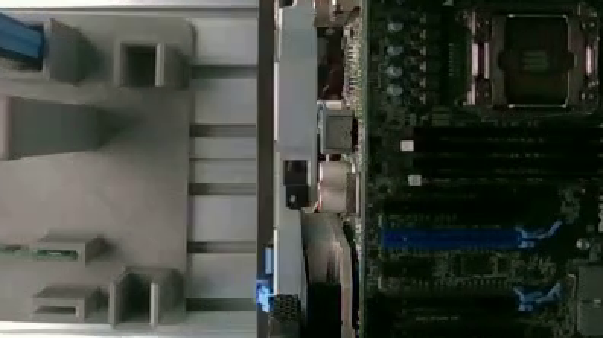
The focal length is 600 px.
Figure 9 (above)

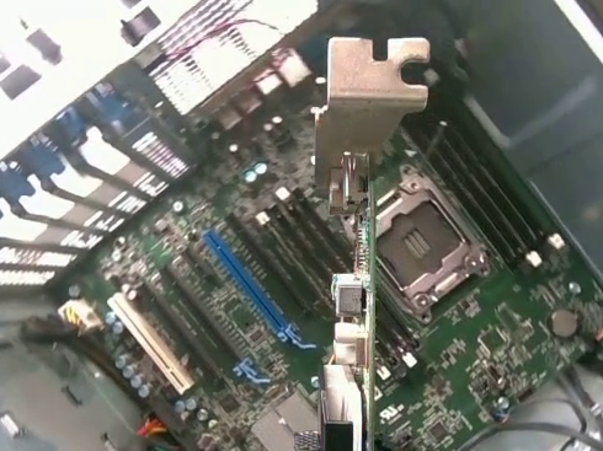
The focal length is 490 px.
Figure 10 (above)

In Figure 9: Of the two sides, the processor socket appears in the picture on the right.
